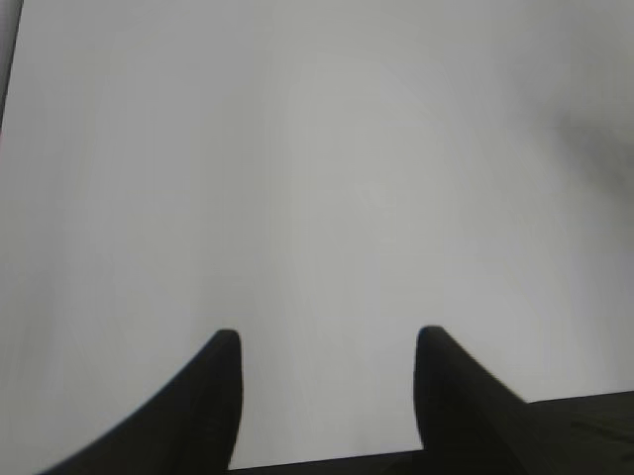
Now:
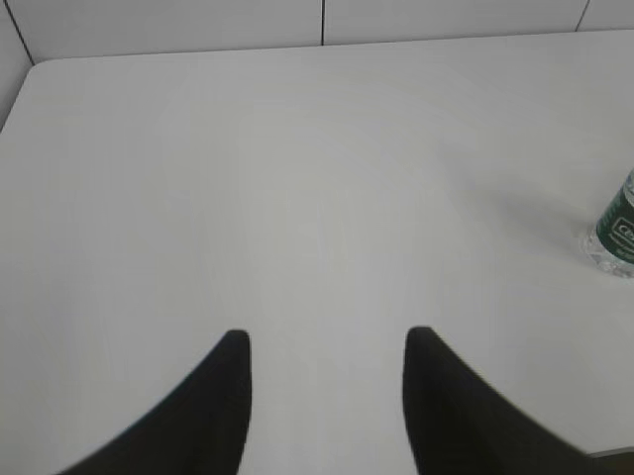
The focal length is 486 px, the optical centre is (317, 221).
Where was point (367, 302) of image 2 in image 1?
[404, 246]
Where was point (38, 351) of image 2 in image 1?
[104, 284]
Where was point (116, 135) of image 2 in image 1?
[146, 40]
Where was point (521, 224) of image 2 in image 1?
[572, 161]
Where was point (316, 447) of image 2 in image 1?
[353, 382]
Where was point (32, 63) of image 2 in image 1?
out of view
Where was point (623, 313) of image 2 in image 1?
out of view
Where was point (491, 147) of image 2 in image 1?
[554, 63]
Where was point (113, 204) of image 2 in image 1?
[153, 128]
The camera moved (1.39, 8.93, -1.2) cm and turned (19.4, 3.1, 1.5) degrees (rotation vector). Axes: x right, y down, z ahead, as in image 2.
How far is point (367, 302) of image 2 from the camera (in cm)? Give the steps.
Same point in image 1: (404, 246)
Lens distortion: small
Corrected for the turn = (404, 246) rotated by (-19.4, -3.1, -1.5) degrees = (386, 418)
Disparity in y = 418 - 302 = 116 px
Pixels from centre = 418 - 221 = 197 px
Depth = (focal length · move down - pixels from centre · move ahead) / disparity = (486 · 8.93 - 197 · (-1.2)) / 116 = (4339.98 - (-236.4)) / 116 = 4576.38 / 116 = 39.5 cm
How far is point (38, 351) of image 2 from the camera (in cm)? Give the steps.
Same point in image 1: (104, 284)
Lens distortion: small
Corrected for the turn = (104, 284) rotated by (-19.4, -3.1, -1.5) degrees = (49, 478)
Disparity in y = 478 - 351 = 127 px
Pixels from centre = 478 - 221 = 257 px
Depth = (focal length · move down - pixels from centre · move ahead) / disparity = (486 · 8.93 - 257 · (-1.2)) / 127 = (4339.98 - (-308.4)) / 127 = 4648.38 / 127 = 36.6 cm
